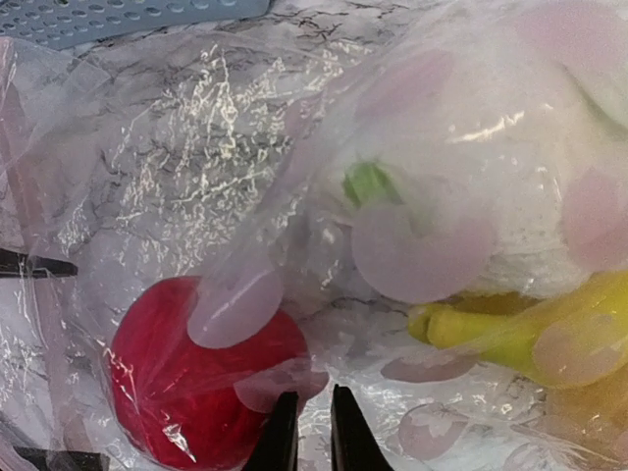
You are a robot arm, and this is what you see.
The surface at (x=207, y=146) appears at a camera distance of 15.9 cm.
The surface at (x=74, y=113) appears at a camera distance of 17.7 cm.
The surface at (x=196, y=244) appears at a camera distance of 16.0 cm.
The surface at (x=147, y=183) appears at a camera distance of 16.5 cm.
